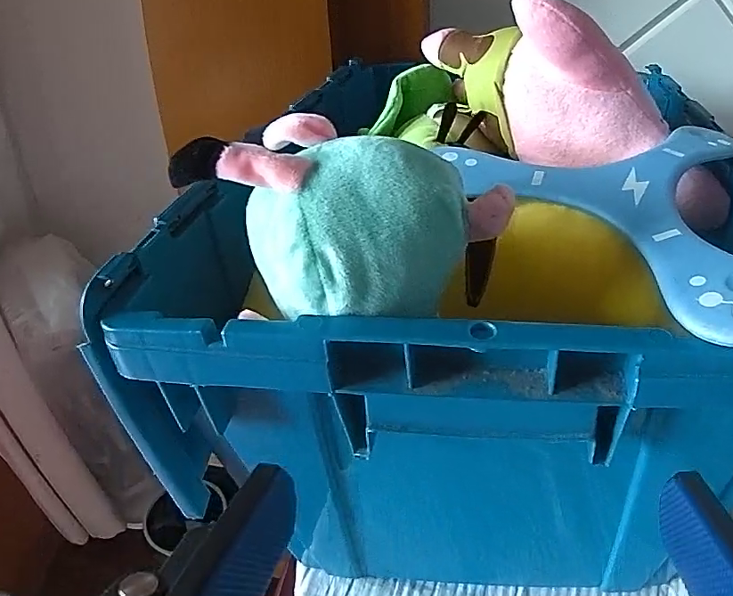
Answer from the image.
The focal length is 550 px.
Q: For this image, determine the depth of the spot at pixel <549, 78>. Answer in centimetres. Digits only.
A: 36.0
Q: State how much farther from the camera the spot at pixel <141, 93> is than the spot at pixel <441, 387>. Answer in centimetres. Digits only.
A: 76.4
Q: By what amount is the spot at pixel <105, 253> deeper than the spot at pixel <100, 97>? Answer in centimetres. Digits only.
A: 22.5
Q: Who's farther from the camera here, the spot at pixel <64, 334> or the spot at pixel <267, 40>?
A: spot at pixel <64, 334>
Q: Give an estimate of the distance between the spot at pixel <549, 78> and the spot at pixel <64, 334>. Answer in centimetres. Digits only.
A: 103.6
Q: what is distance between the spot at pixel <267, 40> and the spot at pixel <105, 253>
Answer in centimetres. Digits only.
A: 77.4
